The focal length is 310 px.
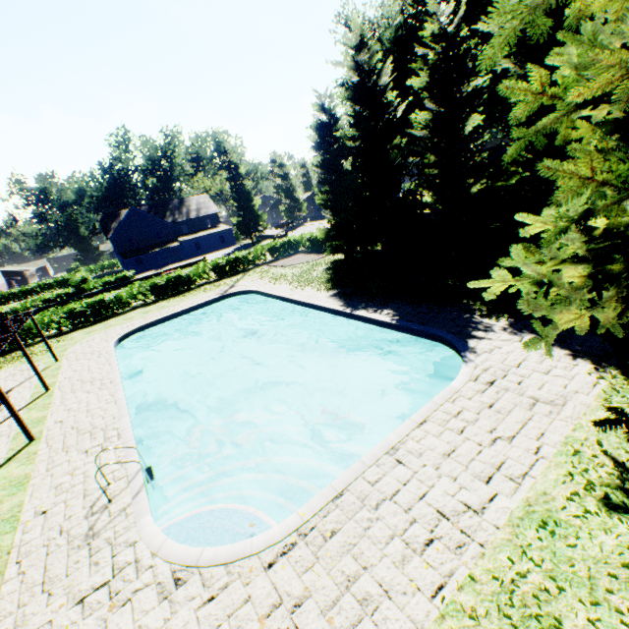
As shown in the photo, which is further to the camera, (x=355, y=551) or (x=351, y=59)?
(x=351, y=59)

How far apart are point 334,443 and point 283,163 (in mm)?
73327

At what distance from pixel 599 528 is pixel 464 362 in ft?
16.0

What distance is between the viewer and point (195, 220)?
6369 centimetres

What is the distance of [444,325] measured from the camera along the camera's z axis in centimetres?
1164

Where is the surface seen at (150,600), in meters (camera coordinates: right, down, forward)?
(-2.69, 4.71, 5.18)

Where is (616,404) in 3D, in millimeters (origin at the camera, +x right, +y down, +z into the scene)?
(6408, 1907, 6668)

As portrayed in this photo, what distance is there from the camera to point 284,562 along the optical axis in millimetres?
5250

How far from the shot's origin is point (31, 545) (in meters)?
6.74

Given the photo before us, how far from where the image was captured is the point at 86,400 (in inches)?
501

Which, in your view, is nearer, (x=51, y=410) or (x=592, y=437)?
(x=592, y=437)

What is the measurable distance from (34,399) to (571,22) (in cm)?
1987

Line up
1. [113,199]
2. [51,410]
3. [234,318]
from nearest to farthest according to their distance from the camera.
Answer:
[51,410], [234,318], [113,199]

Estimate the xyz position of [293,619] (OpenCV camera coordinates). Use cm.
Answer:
(-30, 437, 451)

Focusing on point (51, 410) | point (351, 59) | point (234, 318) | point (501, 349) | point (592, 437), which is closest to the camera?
point (592, 437)

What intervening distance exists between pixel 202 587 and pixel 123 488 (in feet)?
12.4

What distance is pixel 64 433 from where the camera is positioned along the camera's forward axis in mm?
10719

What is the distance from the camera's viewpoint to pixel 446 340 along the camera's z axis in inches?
427

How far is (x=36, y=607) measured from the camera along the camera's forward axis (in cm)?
550

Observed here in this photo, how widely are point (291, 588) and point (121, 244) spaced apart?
65145mm

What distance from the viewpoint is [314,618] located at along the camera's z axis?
4.46 m

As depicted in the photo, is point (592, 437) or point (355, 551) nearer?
point (355, 551)

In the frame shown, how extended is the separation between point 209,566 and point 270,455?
15.1ft
